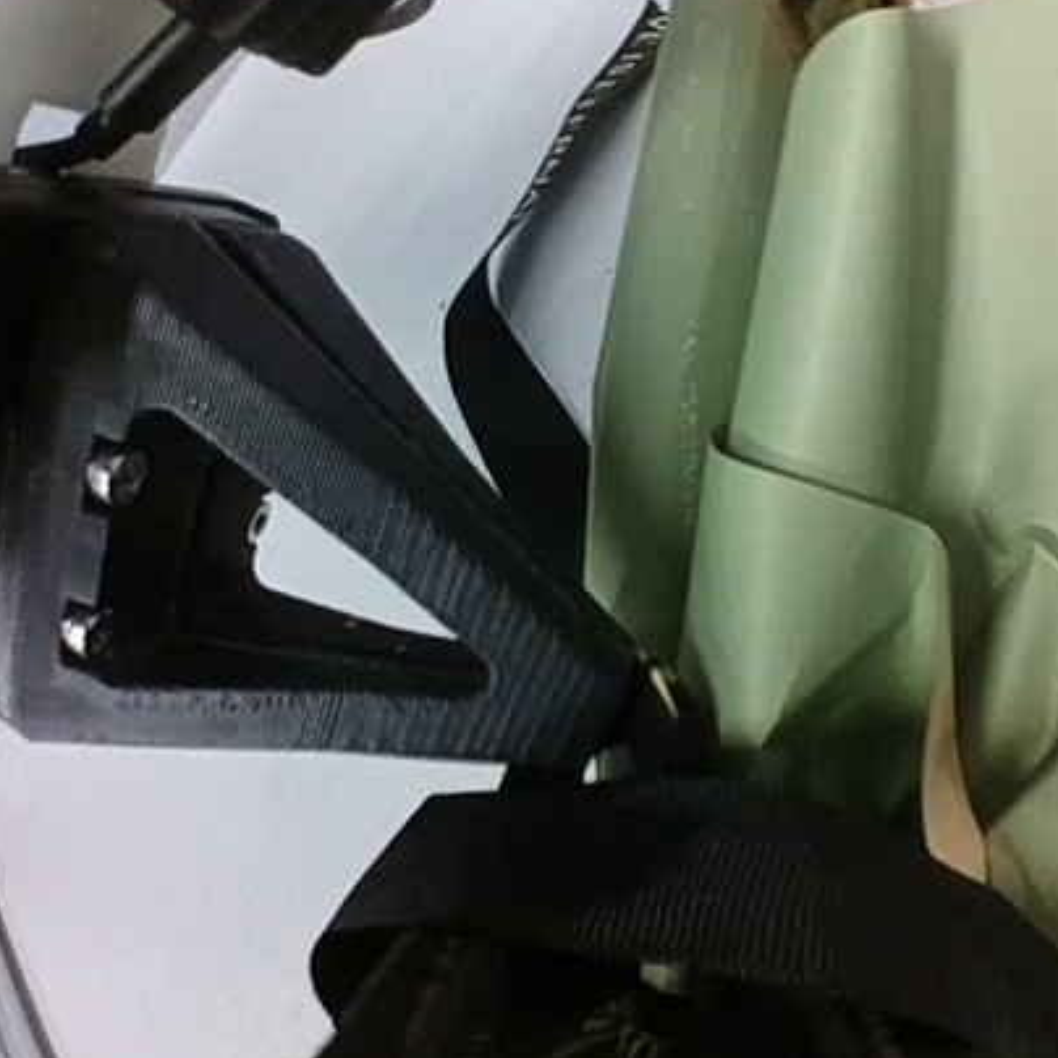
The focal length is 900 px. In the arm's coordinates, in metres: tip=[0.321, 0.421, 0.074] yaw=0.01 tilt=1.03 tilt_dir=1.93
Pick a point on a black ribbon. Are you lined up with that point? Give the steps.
Black ribbon: pixel (711, 873)
Going straight down, the gripper lands at: (658, 918)
Offset right in the picture: about 0.016 m
Offset up in the picture: about 0.004 m
Picture right, in the arm's axes = (cos(yaw), sin(yaw)) = (cos(0.01), sin(0.01)) = (1.000, 0.010)
Picture up, in the arm's axes = (-sin(yaw), cos(yaw)) = (-0.010, 1.000)
Move = offset right * picture right + offset up * picture up = 0.016 * (1.000, 0.010) + 0.004 * (-0.010, 1.000) = (0.016, 0.004) m
Goal = tip + move = (0.321, 0.421) + (0.016, 0.004) = (0.337, 0.425) m
Length of the move = sqrt(0.016^2 + 0.004^2) = 0.016 m
Lined up (within 0.02 m)? 0.016 < 0.02, so yes
